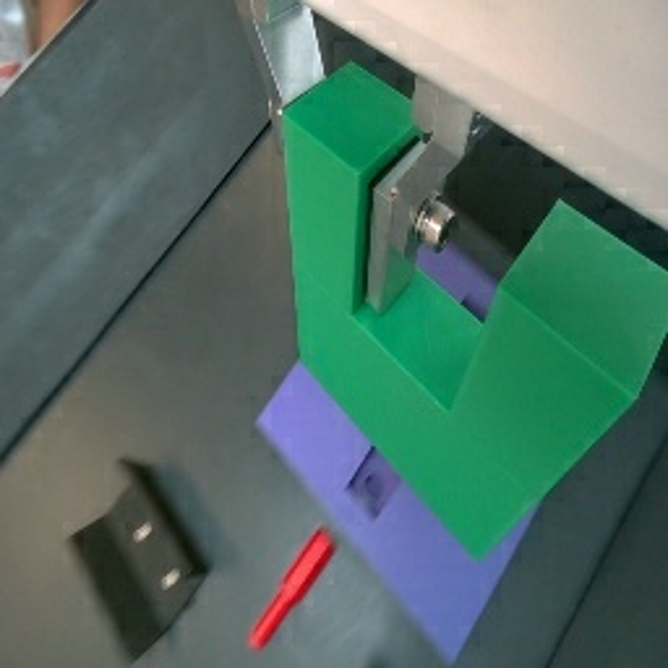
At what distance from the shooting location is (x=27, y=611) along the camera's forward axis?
439 millimetres

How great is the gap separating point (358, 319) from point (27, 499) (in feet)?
1.677

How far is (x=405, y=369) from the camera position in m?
0.139

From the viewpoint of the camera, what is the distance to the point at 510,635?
1.195 ft

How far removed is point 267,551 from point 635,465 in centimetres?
36.5

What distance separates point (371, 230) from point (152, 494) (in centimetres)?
38.7

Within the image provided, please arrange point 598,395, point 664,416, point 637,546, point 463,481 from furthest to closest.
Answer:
1. point 664,416
2. point 637,546
3. point 463,481
4. point 598,395

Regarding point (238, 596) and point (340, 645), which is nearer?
point (340, 645)

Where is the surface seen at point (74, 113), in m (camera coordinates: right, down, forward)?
(-0.298, -0.195, 0.476)

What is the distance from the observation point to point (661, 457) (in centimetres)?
37.8

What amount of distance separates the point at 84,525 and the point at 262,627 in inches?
9.00

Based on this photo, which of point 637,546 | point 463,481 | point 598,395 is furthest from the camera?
point 637,546

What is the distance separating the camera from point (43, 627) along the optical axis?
432 mm

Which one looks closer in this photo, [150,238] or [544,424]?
[544,424]

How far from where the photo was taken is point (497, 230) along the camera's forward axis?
1.533 feet

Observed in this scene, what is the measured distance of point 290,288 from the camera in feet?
1.629

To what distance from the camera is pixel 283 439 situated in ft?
1.284

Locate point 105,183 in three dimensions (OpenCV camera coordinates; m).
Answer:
(-0.272, -0.138, 0.498)

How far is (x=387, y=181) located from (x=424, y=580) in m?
0.302

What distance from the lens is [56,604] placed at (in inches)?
17.17

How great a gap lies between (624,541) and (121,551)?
0.493m

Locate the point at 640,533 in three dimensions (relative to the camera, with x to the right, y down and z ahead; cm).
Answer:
(27.7, 13.2, 35.6)

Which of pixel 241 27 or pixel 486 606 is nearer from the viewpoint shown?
pixel 486 606
